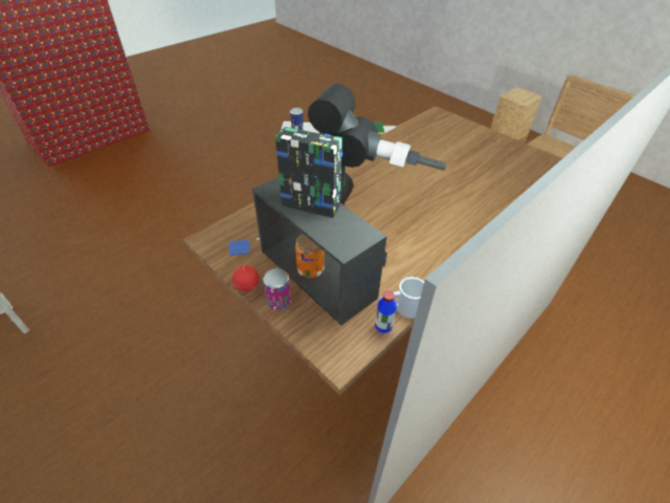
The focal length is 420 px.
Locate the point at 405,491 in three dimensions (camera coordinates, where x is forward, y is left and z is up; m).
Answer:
(1.642, -0.279, -0.948)

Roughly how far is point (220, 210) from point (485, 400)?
2001 millimetres

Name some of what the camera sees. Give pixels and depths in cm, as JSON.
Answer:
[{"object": "box", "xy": [309, 171], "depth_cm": 106.3}, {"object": "can", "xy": [277, 288], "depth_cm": 117.3}, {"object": "tile", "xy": [239, 247], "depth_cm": 142.7}, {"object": "jar", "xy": [309, 257], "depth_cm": 124.9}]

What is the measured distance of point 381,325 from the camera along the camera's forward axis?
46.13 inches

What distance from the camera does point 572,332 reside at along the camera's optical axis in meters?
2.19

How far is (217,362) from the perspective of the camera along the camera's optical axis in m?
2.03

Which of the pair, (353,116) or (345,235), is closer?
(345,235)

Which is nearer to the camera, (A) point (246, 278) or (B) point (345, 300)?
(B) point (345, 300)

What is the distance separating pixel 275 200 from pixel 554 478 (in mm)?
1579

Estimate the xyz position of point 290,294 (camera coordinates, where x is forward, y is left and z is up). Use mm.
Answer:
(1246, 133, -130)

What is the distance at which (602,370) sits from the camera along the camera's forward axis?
6.673 feet

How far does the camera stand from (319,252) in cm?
125.3

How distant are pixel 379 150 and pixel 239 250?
57.8 cm

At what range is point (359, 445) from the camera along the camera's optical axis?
5.787ft

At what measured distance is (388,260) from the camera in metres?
1.40

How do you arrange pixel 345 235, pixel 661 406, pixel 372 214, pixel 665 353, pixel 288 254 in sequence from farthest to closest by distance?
pixel 665 353 > pixel 661 406 > pixel 372 214 > pixel 288 254 > pixel 345 235

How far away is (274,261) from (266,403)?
844mm

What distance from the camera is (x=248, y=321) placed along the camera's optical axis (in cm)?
220.7
